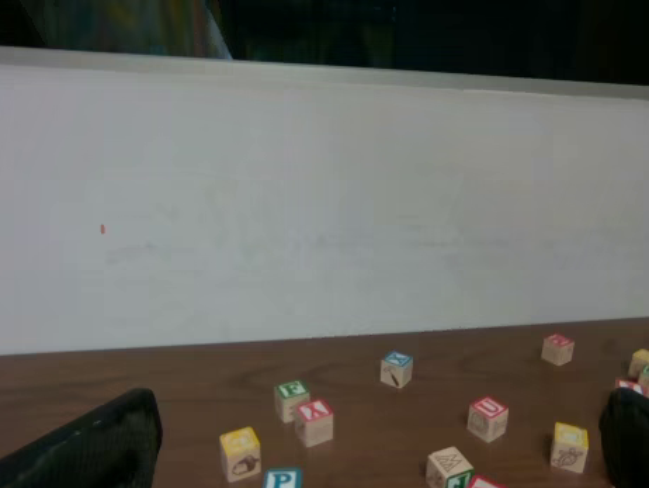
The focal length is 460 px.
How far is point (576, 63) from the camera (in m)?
0.690
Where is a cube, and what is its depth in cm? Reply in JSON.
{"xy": [240, 445], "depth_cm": 41.1}
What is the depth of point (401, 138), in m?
0.618
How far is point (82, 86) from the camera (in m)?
0.525
